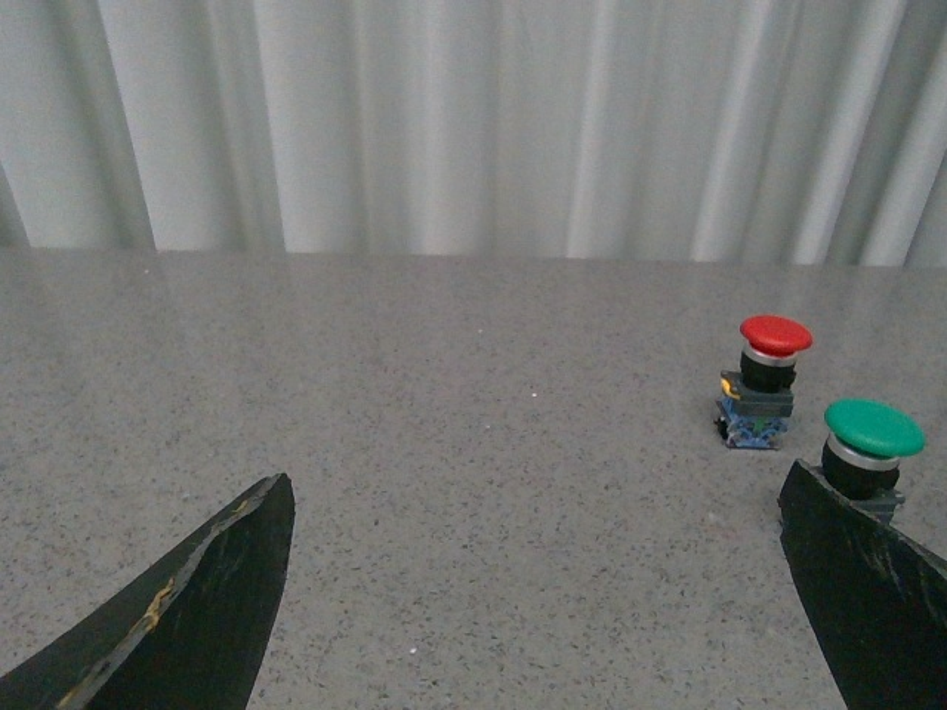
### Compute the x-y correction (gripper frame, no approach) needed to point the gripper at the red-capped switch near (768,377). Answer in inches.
right by 6.4 in; down by 4.2 in

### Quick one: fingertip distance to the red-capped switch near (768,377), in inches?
11.3 in

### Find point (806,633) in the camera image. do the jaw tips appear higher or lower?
higher

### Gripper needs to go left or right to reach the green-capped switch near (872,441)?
right

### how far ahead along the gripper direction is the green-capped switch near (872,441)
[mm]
123 mm

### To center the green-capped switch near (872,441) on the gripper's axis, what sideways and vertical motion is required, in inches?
right by 6.4 in; down by 3.4 in

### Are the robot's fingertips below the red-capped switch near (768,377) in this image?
yes

